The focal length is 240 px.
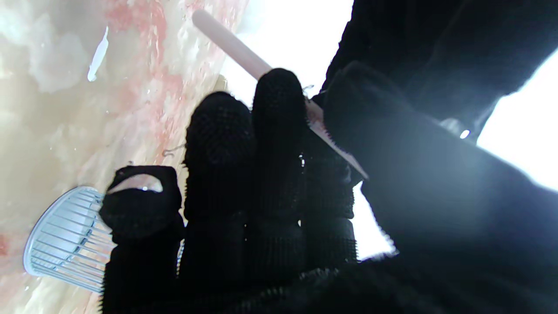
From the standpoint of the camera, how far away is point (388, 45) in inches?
5.21

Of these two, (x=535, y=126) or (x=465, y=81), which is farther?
(x=535, y=126)

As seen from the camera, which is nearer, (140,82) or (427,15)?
(427,15)

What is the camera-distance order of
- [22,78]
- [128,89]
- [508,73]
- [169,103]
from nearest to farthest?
1. [508,73]
2. [22,78]
3. [128,89]
4. [169,103]

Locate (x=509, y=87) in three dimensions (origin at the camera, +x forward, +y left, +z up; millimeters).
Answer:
(94, -96, 28)

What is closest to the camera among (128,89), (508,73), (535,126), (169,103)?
(508,73)

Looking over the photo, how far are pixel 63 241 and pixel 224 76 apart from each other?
1.569 feet

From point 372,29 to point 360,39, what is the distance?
0.01m

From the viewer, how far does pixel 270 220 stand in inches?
3.37

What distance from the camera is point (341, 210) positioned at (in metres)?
0.11

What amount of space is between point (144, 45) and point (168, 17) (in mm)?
52

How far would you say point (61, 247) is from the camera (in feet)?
0.69

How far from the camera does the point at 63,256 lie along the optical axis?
21.5 cm

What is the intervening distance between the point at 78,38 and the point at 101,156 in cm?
11.7

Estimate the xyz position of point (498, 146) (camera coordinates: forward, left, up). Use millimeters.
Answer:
(598, -580, 24)

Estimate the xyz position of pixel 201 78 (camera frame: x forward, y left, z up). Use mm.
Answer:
(454, 132, 148)

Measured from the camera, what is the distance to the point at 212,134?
7.1 centimetres

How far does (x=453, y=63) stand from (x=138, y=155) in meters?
0.33

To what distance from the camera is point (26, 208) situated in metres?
0.17

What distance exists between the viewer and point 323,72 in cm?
60.9

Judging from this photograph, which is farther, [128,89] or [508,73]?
[128,89]

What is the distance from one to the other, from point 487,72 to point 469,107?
0.01 m

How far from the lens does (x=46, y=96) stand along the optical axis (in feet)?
0.51
